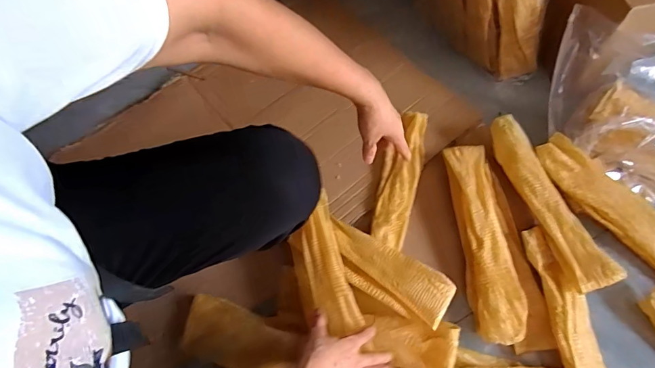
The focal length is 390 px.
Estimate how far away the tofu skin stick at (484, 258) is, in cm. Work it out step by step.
Edges: (453, 147), (509, 346)
Real size ≈ 35.9 cm
Apparent size = √((509 − 453)² + (346 − 147)²) = 207 px
Distance from the camera = focal length × real size ÷ apparent size = 390 × 35.9 ÷ 207 = 67.6 cm
